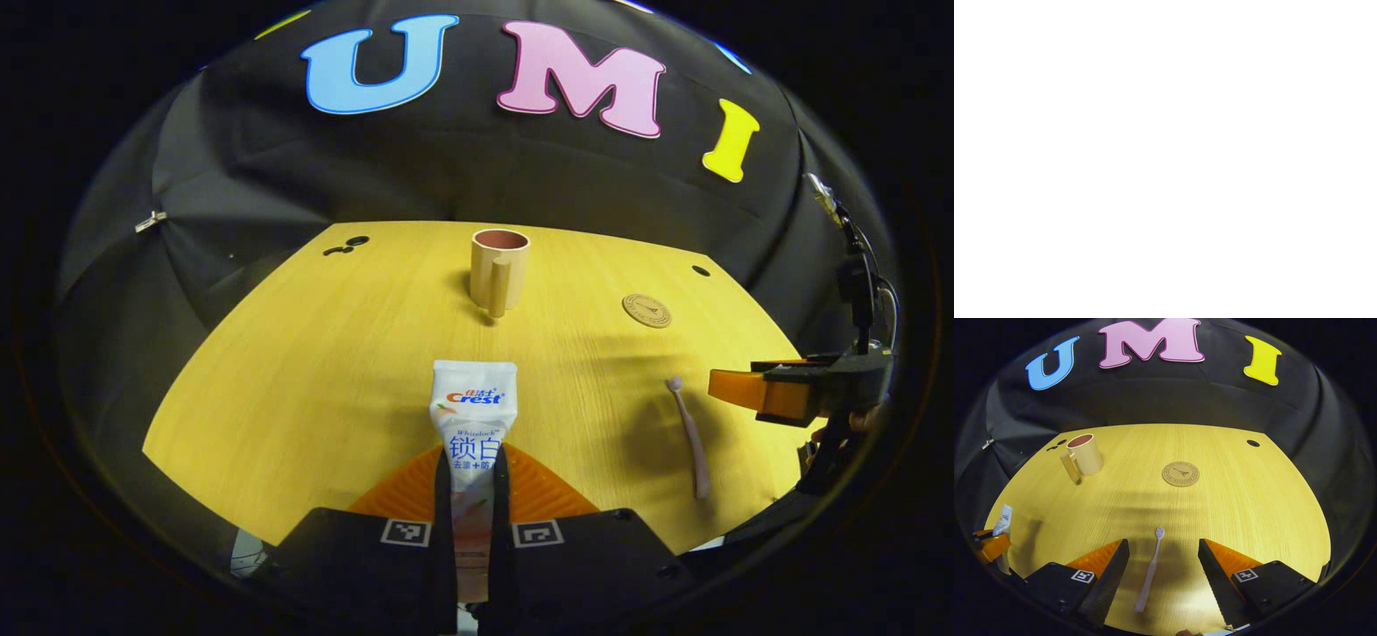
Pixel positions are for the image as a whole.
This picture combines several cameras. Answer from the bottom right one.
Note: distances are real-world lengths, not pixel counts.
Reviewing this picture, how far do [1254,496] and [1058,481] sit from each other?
1.711 ft

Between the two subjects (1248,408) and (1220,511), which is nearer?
(1220,511)

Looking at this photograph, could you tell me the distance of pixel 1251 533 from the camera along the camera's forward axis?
0.689ft

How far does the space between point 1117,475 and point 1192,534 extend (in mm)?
231

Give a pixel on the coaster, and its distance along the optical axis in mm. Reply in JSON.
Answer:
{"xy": [1180, 474], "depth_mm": 336}

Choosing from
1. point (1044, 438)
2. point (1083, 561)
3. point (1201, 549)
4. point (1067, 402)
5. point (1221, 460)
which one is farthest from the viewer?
point (1044, 438)

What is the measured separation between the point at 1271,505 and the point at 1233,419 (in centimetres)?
43.6

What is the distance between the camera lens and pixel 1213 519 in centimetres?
24.3

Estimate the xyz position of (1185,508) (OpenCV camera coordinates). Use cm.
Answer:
(3.9, 6.9, 26.2)

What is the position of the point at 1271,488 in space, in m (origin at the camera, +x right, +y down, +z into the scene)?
(0.277, 0.030, 0.293)

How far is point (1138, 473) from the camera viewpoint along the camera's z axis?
1.117 ft

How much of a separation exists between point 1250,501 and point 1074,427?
2.639 feet

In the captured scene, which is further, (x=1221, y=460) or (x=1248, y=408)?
(x=1248, y=408)

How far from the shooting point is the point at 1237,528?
222 mm

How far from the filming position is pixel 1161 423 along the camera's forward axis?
0.57 metres

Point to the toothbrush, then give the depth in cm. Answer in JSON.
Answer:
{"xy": [1149, 571], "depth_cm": 16.8}

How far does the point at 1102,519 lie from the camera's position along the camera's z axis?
0.24m

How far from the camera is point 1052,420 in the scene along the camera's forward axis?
0.51 metres

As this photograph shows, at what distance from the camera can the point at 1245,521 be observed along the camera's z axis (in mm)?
233
